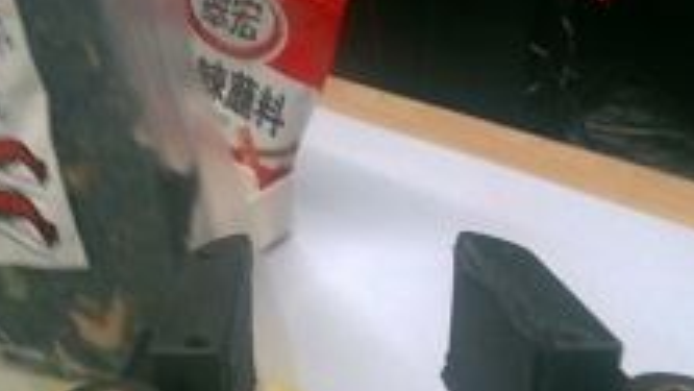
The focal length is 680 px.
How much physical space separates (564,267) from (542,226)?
0.146ft

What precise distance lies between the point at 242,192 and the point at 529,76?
1492 mm

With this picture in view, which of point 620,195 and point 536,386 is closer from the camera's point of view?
point 536,386

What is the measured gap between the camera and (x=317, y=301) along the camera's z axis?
40.6 centimetres

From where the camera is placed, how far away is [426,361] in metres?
0.361

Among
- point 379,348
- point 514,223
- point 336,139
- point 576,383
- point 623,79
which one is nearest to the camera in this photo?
point 576,383

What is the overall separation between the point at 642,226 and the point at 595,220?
29 mm

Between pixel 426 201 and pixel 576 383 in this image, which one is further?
pixel 426 201

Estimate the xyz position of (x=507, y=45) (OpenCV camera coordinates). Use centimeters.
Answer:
(39.0, -36.6, 173.0)

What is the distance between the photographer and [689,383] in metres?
0.070

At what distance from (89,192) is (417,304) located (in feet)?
0.843

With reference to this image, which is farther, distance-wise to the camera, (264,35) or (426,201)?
(426,201)

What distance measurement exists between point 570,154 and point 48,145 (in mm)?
484

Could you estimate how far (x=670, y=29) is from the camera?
181.2 centimetres

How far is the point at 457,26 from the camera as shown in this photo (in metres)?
1.764

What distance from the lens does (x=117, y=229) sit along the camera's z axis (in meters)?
0.179

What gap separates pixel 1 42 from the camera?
0.164 metres

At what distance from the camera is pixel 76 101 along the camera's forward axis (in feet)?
0.545

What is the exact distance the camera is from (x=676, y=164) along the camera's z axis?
1822 millimetres

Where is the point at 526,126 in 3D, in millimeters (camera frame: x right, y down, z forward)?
(466, -177, 1837)

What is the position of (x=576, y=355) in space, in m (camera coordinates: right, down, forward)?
(0.024, 0.017, 0.072)

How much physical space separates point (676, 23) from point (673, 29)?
0.069ft

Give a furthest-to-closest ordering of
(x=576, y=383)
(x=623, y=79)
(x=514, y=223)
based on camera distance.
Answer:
(x=623, y=79) → (x=514, y=223) → (x=576, y=383)
